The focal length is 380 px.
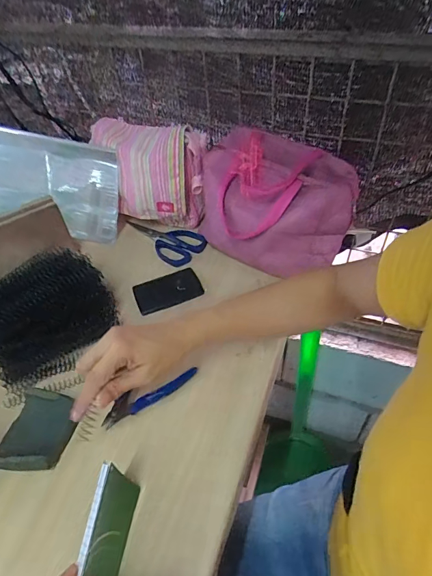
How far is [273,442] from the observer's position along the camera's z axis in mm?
1239

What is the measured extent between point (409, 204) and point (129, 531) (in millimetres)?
663

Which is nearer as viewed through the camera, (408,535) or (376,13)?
(408,535)

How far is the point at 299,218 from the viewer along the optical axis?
54.8 centimetres

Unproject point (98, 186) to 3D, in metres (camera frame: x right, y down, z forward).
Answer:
(-0.211, -0.182, 0.685)

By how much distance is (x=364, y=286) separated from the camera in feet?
1.426

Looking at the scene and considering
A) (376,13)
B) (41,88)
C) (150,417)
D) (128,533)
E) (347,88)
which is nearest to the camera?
(128,533)

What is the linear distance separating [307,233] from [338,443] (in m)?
0.941

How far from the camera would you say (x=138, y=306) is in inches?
23.47

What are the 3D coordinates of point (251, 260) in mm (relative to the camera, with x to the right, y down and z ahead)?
(59, -44, 627)

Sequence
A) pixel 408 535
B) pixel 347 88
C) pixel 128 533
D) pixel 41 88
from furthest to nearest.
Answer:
pixel 41 88
pixel 347 88
pixel 128 533
pixel 408 535

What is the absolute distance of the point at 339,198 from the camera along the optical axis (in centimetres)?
54.4

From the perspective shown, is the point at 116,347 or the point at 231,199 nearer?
the point at 116,347

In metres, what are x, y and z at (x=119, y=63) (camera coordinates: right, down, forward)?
(-0.166, -0.387, 0.661)

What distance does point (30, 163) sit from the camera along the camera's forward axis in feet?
2.302

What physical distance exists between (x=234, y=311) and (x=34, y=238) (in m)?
0.388

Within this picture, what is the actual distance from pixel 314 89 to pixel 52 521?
28.11 inches

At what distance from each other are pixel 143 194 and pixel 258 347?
0.336 metres

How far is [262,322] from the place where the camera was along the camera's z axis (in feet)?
1.484

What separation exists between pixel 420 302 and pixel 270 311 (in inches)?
6.95

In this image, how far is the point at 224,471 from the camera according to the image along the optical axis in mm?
427

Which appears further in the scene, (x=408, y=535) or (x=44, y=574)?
(x=44, y=574)

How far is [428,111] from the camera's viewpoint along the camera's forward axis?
0.575m
